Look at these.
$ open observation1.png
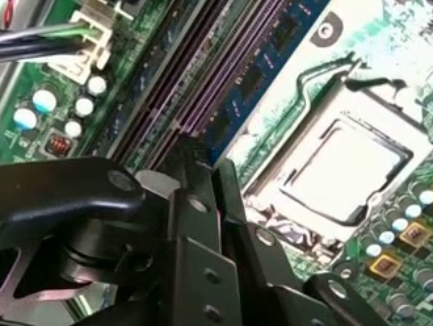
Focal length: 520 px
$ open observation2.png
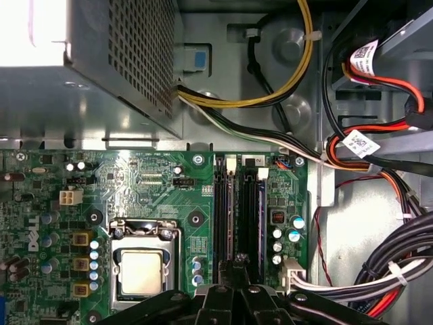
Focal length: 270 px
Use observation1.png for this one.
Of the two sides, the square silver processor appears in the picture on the right.
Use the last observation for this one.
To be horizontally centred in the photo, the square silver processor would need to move right.
